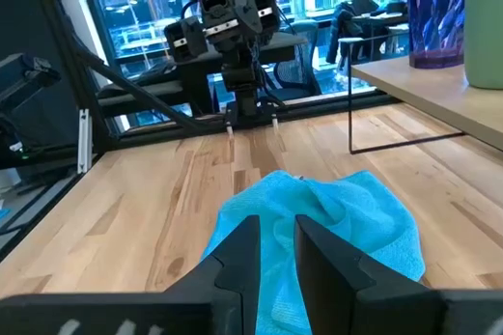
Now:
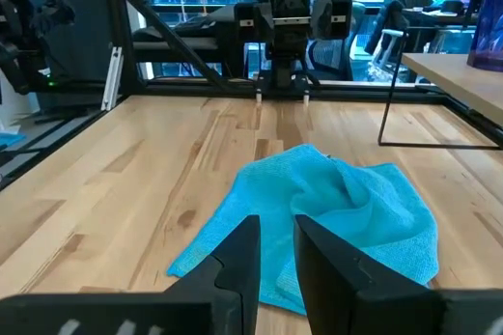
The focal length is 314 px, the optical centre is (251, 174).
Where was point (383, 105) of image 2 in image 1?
[347, 115]
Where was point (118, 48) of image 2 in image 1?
[84, 110]
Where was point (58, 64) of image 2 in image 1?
[27, 138]
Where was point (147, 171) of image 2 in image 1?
[130, 226]
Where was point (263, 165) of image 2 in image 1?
[242, 198]
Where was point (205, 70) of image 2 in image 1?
[171, 114]
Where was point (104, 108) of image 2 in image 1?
[81, 171]
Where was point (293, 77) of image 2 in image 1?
[259, 104]
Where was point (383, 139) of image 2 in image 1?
[354, 147]
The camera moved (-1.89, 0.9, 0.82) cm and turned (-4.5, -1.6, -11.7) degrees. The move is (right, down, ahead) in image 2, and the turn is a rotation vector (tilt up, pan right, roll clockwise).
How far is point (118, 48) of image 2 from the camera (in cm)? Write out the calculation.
Same point in image 1: (84, 110)
Lens distortion: small
Without the rotation = (84, 110) rotated by (4.5, 1.6, 11.7) degrees = (110, 53)
Parallax in x = 110 - 118 = -8 px, too small to triangulate
Depth ≈ 68.6 cm
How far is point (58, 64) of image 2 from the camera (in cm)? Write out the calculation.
Same point in image 1: (27, 138)
Lens distortion: small
Without the rotation = (27, 138) rotated by (4.5, 1.6, 11.7) degrees = (50, 70)
Parallax in x = 50 - 58 = -8 px, too small to triangulate
Depth ≈ 78.3 cm
